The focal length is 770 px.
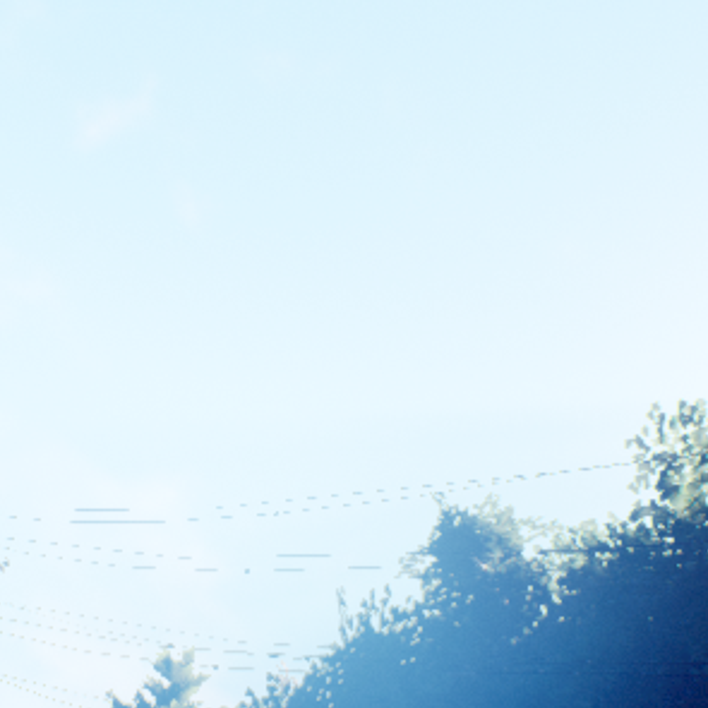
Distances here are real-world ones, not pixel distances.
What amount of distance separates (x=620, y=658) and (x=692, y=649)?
2.10 m

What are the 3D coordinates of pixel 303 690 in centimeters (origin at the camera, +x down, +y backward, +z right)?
(1609, -3464, -233)

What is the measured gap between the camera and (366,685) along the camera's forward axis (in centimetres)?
2630

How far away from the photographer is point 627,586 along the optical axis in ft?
102

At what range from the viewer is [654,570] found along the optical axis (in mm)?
33488

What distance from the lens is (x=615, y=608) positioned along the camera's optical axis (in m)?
31.5

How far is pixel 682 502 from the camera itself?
1290 inches

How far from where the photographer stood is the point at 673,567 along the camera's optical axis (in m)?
30.5

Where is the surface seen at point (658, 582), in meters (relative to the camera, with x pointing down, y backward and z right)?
(7.50, -25.85, 9.38)

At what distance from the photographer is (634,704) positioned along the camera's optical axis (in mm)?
26084

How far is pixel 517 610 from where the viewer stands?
35998 millimetres

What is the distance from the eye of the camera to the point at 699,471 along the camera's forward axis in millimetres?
33293

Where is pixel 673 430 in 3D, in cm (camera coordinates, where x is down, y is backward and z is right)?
(358, -3411, 1235)
